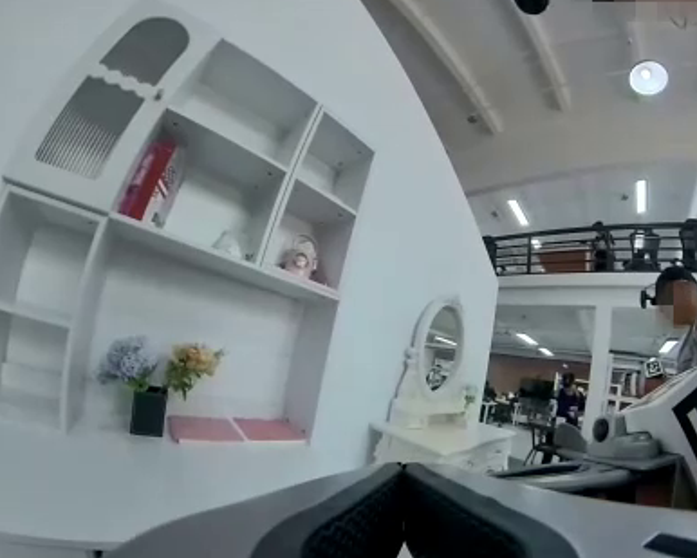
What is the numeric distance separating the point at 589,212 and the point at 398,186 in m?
5.408

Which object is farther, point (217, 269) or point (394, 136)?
point (394, 136)

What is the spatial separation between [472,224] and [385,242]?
3.588 feet

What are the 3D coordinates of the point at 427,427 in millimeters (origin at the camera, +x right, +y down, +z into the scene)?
(413, 802, 1294)

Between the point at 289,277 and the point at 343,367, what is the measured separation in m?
0.562

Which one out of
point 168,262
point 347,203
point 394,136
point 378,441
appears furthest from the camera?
point 394,136

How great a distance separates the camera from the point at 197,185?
2.927 ft

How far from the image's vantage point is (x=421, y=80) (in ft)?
15.570

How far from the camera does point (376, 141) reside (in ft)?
4.749

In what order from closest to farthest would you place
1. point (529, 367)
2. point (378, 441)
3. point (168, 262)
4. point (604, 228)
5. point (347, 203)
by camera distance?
point (168, 262) → point (347, 203) → point (378, 441) → point (604, 228) → point (529, 367)

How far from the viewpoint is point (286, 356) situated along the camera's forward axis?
40.60 inches

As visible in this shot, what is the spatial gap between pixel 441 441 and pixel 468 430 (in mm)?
401

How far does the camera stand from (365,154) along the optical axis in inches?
43.57

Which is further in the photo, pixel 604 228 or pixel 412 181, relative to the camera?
pixel 604 228

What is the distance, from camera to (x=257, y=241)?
81.4 cm

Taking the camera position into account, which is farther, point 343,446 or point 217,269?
point 343,446

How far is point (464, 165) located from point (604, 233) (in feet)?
10.206

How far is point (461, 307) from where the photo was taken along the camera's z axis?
1727mm

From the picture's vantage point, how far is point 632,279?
256.2cm

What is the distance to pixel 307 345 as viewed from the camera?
98.0 centimetres

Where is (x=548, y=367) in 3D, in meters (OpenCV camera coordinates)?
(4.308, 1.803, 4.718)

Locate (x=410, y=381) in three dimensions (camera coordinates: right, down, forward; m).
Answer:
(0.341, 0.573, 1.418)

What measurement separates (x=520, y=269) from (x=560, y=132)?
115.03 inches
